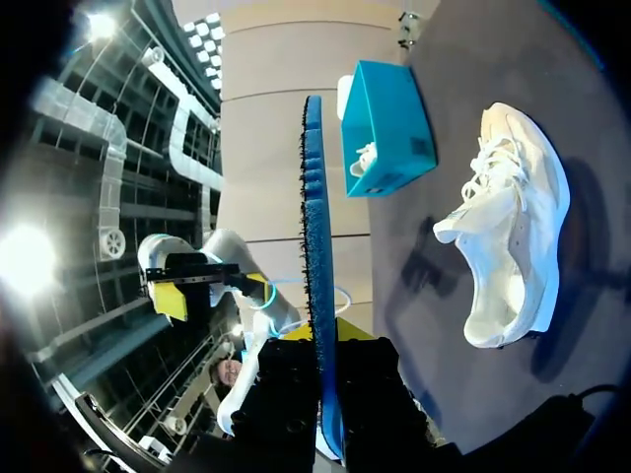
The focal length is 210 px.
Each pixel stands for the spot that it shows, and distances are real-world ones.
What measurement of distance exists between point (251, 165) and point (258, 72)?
96.5 cm

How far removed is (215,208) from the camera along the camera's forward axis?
649.3cm

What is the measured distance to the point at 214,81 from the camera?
4134mm

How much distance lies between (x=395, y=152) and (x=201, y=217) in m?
7.23

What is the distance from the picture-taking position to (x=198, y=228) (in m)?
6.08

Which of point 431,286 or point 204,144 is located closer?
point 431,286

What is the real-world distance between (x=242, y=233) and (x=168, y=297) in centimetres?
167.5

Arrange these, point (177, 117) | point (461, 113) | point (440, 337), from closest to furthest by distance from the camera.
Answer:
point (461, 113) < point (440, 337) < point (177, 117)

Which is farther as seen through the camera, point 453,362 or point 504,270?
point 453,362

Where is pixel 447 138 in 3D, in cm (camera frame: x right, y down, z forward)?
(23.4, -20.7, 32.8)

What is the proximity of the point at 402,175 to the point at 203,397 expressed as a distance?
8.71m

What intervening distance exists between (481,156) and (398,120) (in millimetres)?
259

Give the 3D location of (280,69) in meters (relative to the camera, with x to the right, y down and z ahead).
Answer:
(-0.463, -1.633, 1.413)

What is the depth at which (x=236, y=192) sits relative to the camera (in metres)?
1.74

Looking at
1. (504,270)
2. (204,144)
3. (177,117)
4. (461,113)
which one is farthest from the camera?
(204,144)

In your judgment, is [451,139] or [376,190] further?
[376,190]

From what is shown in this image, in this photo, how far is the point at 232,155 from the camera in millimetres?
1703

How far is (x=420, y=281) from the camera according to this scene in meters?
0.50

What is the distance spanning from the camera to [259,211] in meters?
1.72

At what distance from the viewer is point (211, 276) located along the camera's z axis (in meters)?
0.24

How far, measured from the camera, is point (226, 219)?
5.518 ft

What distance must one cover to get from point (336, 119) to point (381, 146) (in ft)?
5.39

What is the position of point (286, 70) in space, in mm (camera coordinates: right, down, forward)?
(-407, -1623, 1428)
